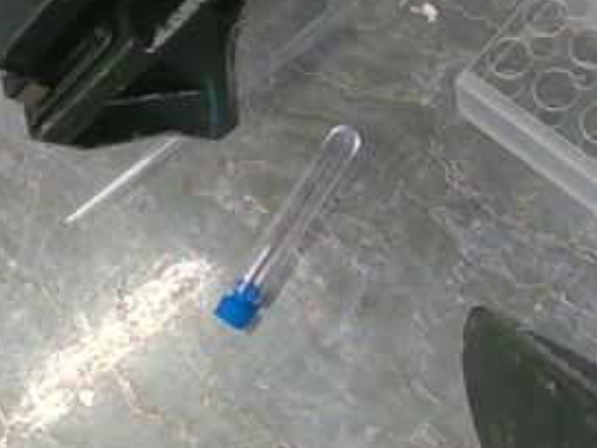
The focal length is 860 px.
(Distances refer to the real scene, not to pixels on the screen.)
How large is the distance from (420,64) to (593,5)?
6.7cm

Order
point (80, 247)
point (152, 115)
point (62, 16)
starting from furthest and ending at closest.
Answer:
point (80, 247), point (152, 115), point (62, 16)

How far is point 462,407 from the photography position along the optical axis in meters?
0.31

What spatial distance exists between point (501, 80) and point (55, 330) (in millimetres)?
197

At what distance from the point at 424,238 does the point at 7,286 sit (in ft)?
0.57

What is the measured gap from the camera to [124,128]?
27.6cm

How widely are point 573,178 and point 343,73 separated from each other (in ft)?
0.32

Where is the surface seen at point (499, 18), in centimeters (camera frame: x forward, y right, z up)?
(33.5, 7.6, 7.9)

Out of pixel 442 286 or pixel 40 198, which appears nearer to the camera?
pixel 442 286

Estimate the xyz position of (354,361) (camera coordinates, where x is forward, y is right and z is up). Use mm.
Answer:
(319, 20, -50)

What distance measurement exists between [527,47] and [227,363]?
15.7cm

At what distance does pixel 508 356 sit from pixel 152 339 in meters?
0.23

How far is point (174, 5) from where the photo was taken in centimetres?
22.0

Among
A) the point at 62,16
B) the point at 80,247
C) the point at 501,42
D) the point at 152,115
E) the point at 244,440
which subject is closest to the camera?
the point at 62,16

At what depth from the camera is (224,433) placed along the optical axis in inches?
12.72

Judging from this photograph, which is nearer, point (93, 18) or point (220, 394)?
point (93, 18)

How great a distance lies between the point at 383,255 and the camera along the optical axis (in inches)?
12.79

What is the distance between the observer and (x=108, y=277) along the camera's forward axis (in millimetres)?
345

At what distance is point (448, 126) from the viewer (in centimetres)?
33.0

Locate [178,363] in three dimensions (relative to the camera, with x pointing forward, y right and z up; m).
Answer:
(0.332, -0.047, -0.054)

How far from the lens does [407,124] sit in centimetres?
33.3

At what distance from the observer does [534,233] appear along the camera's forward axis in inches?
12.43

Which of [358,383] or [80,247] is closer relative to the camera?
[358,383]
